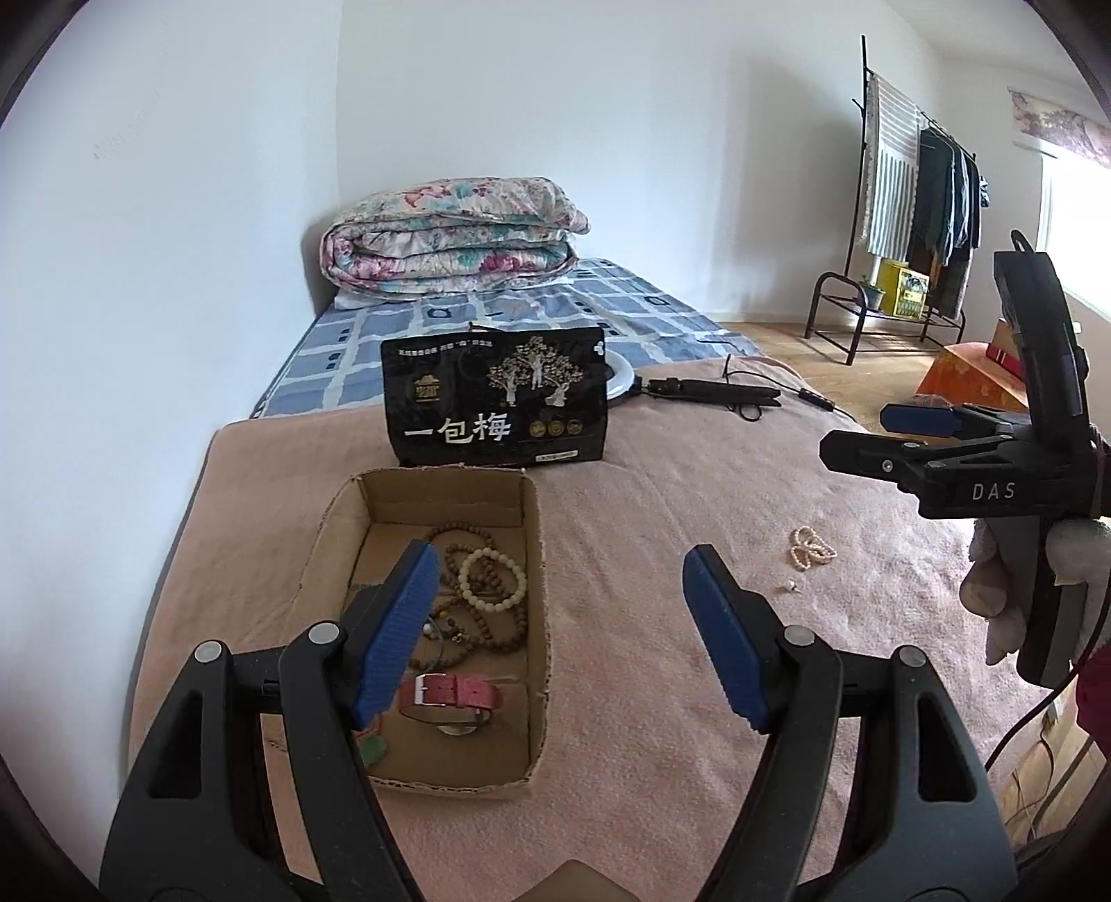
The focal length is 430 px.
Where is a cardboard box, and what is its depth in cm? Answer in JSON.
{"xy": [537, 556], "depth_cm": 30.7}
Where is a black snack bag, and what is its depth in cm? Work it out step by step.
Location: (497, 406)
Edges: (383, 400), (607, 396)
Apparent span = √((607 - 383)² + (400 - 396)²) = 224 px
Actual span ≈ 23.6 cm
Distance = focal length × actual span / apparent span = 430 × 23.6 / 224 = 45.3 cm
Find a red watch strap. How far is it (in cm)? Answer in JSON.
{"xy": [452, 694], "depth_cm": 20.1}
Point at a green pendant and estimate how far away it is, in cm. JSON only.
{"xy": [372, 750], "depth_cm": 20.3}
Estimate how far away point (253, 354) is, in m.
0.627
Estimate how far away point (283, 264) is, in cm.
76.3
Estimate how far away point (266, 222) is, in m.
0.639
